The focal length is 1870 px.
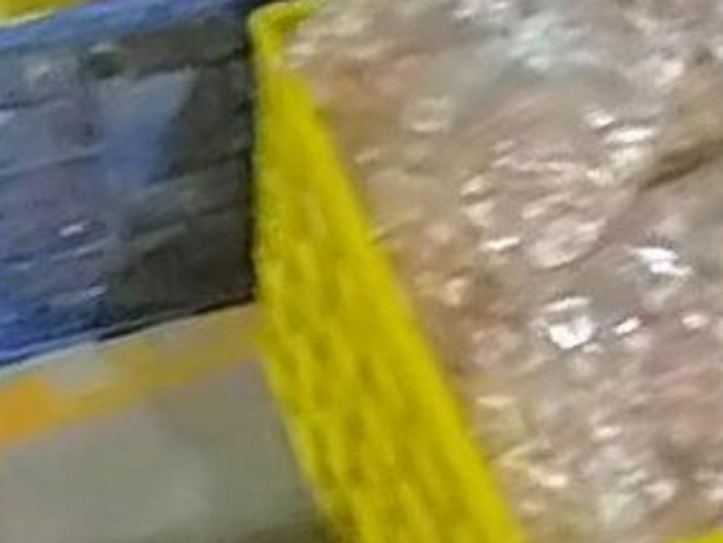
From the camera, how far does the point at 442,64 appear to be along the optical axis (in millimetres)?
1431

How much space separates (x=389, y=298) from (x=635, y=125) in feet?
0.688

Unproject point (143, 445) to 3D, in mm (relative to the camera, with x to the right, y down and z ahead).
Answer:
(-196, 156, 1666)

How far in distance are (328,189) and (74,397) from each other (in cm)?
38.7

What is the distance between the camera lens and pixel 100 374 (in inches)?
66.95

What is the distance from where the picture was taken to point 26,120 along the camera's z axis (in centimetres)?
164.9

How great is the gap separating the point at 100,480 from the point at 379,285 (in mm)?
421

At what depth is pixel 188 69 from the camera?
5.387 ft

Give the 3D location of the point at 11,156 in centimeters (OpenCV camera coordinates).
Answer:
(-31.1, -10.3, 165.6)

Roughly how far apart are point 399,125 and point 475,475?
0.327 metres

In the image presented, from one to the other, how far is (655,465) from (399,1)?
413 millimetres

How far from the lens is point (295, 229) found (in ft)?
5.026

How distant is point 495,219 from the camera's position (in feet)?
4.450

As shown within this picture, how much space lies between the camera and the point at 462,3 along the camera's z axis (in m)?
1.416

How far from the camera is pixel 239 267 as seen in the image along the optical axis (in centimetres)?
168.8

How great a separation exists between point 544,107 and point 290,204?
295 mm

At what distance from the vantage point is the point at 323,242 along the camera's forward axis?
1476mm

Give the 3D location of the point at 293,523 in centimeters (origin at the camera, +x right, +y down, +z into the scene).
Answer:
(-6.0, 22.0, 162.4)
